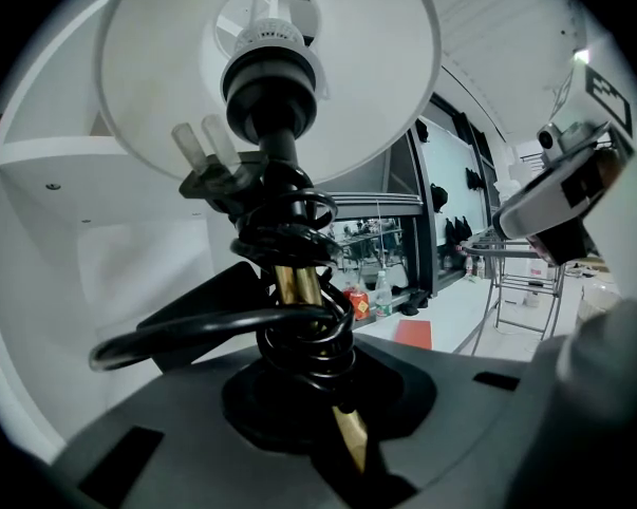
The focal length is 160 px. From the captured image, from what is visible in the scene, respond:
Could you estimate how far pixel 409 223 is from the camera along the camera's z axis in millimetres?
1097

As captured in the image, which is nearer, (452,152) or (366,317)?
(366,317)

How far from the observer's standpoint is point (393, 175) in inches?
44.02

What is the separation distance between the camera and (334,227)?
2.996 feet

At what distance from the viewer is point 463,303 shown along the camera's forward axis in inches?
34.48

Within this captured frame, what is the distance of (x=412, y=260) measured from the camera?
1.133 meters

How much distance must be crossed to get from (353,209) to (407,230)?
2.026ft

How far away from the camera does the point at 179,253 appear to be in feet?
1.048

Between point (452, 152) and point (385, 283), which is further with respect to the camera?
point (452, 152)

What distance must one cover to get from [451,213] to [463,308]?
89.8cm

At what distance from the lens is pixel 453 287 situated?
110.9cm

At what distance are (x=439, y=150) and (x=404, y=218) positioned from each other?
2.981 feet

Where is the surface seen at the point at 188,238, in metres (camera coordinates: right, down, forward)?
(-0.316, -0.038, 0.325)

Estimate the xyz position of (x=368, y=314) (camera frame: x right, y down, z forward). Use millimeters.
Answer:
(281, 341, 856)

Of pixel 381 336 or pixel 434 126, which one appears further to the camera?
pixel 434 126

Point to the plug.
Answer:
(219, 170)

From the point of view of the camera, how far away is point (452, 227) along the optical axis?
1172mm

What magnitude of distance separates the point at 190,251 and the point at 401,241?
50.07 inches

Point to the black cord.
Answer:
(296,344)
